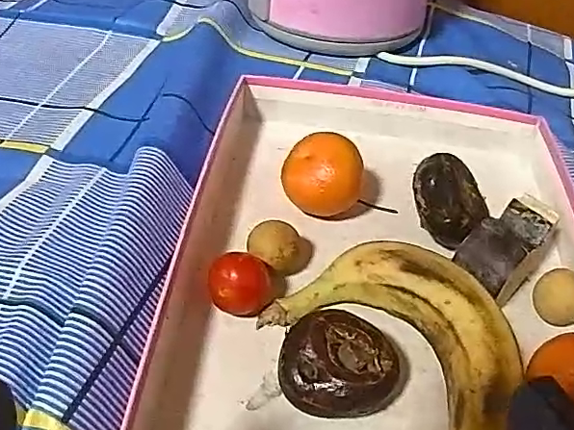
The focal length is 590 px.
Would swinging the camera left bring the banana closer to the middle of the image? Answer in JSON. -> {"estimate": "no"}
If the robot shifts sideways to the camera's left, does it go away from or toward the banana? Answer in JSON. -> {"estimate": "away from"}
